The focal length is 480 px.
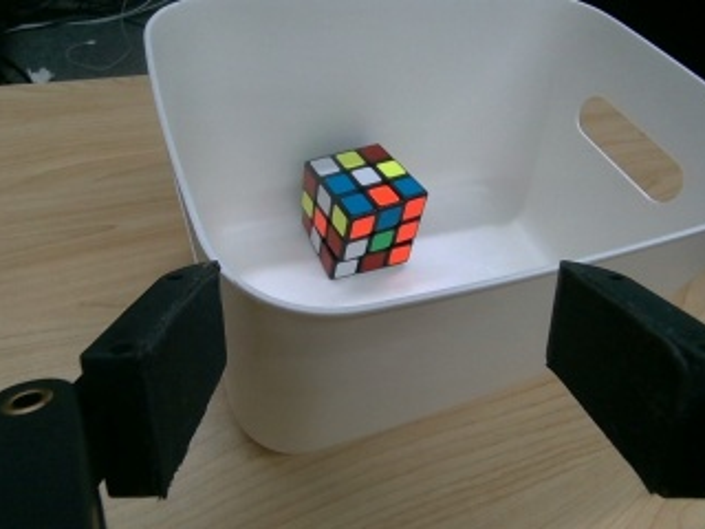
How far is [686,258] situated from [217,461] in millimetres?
227

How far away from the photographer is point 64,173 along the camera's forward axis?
33.5 centimetres

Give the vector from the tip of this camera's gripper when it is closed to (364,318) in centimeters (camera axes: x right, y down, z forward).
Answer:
(-0.3, 0.7, 1.7)

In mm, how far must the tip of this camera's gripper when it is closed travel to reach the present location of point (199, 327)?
45

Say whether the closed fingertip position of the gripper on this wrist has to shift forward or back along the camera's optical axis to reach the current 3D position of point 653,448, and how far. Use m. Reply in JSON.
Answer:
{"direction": "back", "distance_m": 0.040}

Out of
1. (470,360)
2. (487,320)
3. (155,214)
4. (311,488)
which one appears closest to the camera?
(487,320)

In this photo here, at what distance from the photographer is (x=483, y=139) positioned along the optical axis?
353mm

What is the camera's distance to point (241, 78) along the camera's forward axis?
24.9 centimetres

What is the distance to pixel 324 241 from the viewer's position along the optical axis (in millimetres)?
300

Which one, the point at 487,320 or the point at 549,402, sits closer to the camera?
the point at 487,320

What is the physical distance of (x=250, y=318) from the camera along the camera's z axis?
0.412 feet

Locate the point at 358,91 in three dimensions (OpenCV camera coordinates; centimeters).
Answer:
(0.3, -10.4, 28.8)

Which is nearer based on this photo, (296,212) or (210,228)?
(210,228)

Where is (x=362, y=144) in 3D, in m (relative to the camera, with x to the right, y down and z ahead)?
(0.006, -0.080, 0.321)

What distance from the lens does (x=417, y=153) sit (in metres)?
0.344

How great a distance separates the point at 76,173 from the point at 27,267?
3.40 inches

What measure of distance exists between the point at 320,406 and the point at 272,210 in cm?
17.5

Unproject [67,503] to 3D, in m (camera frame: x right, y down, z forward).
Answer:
(-0.029, 0.024, 0.047)

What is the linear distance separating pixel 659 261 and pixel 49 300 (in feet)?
1.002

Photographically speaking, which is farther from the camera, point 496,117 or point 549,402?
point 496,117

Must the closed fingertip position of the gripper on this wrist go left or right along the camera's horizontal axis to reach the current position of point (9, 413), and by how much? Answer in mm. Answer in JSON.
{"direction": "left", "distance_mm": 50}

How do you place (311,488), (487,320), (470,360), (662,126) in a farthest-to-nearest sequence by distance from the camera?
(662,126) → (311,488) → (470,360) → (487,320)

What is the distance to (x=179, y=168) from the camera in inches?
5.74

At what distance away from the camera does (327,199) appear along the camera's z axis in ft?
0.921

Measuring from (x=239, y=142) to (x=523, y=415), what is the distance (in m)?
0.228

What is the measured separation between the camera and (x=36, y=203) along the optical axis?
12.31 inches

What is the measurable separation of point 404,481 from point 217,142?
8.19 inches
